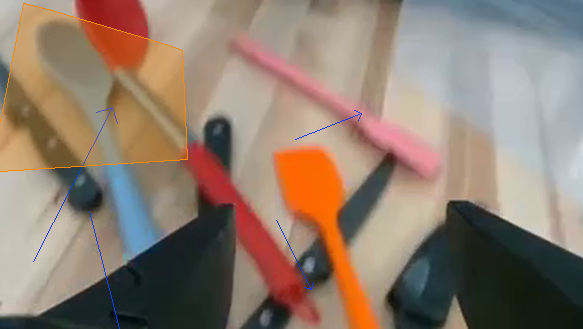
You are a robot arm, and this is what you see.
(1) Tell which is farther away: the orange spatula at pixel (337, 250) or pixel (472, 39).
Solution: pixel (472, 39)
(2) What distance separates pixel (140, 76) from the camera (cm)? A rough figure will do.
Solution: 40
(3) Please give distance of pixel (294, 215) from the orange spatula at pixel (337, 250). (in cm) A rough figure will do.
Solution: 4
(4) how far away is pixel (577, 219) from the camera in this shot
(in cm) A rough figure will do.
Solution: 35
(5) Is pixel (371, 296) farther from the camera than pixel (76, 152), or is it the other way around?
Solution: pixel (76, 152)
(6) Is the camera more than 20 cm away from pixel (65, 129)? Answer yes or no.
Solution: Yes.
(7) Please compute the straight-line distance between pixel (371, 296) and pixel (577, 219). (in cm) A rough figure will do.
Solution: 16
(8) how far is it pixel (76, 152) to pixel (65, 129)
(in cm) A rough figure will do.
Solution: 2
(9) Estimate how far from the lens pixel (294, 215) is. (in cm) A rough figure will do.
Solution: 33
